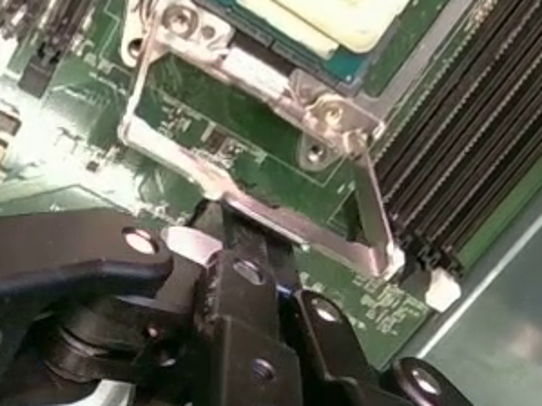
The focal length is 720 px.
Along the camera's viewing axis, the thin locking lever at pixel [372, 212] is 20.0 cm out.
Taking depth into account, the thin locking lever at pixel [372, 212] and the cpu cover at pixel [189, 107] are 5.7 cm apart.
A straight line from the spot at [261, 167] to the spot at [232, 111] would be 1.8 cm long.
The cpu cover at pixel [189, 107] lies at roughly 19.3 cm from the camera.
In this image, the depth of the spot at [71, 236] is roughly 10.5 cm.
